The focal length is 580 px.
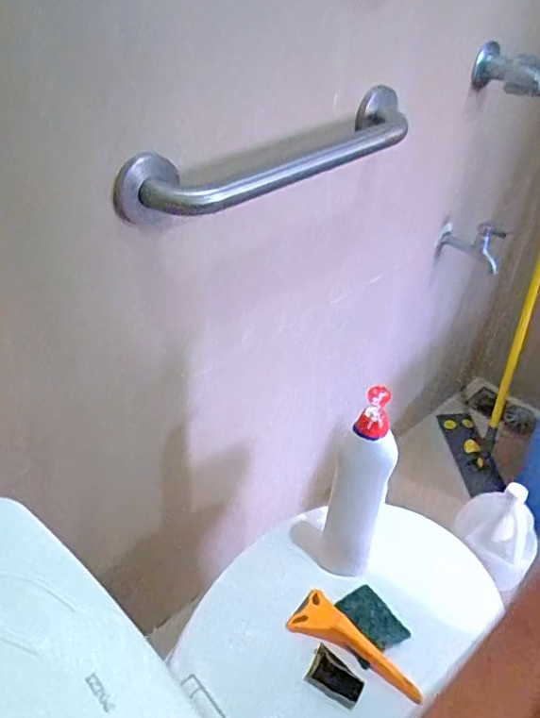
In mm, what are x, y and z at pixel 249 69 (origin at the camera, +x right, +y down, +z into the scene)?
(-31, -440, 877)

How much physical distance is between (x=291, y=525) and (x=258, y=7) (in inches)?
28.19

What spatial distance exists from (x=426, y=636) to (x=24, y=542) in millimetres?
502

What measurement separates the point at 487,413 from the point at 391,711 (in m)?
1.064

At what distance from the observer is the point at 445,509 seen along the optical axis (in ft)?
4.551

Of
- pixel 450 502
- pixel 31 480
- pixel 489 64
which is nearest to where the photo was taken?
pixel 489 64

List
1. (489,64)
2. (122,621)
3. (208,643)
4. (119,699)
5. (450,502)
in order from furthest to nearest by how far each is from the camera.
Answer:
(450,502), (489,64), (208,643), (122,621), (119,699)

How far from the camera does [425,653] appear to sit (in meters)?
0.685

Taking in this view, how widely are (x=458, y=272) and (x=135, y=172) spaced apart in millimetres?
769

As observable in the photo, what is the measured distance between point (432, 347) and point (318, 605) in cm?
87.6

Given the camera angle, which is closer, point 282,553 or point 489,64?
point 282,553

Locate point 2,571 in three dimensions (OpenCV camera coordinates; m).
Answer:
(-0.187, 0.148, 0.403)

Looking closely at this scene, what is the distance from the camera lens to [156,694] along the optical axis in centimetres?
35.6

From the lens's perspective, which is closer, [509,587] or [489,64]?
[489,64]

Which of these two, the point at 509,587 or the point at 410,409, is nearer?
the point at 509,587

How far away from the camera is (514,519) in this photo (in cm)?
104.0

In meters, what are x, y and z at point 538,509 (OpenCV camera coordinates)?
(0.575, 0.324, 1.238)

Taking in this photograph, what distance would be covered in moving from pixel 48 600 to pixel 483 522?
0.899 metres

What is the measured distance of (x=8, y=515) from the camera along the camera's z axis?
1.456 ft

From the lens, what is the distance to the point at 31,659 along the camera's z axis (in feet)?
1.179

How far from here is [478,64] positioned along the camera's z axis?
2.892 feet

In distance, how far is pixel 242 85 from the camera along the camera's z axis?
907 millimetres

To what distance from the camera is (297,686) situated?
0.651 m
